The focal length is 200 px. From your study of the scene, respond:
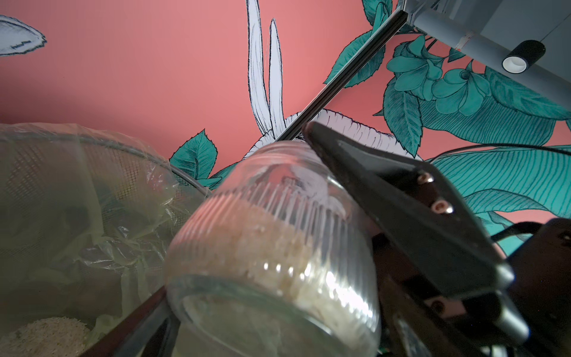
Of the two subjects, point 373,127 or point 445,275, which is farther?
point 373,127

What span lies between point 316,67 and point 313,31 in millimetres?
111

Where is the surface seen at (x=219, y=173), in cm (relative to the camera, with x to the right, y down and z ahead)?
(-21.1, 0.2, 69.9)

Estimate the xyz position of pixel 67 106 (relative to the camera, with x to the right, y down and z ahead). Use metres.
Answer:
(-0.339, -0.099, 0.318)

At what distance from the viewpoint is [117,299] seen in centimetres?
27.7

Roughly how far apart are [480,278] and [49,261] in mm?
358

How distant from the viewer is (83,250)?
0.772 ft

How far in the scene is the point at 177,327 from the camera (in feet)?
0.288

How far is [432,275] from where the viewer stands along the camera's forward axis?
0.225 feet

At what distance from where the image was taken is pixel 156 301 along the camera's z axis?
7.7 cm

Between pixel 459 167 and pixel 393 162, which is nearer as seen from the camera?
pixel 393 162

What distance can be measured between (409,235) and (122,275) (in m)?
0.356

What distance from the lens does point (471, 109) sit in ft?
1.877

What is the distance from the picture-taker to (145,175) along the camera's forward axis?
0.758 feet

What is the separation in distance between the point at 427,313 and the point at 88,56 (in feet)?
1.490

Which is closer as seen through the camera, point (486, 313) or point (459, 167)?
point (486, 313)

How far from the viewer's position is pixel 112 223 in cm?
23.6
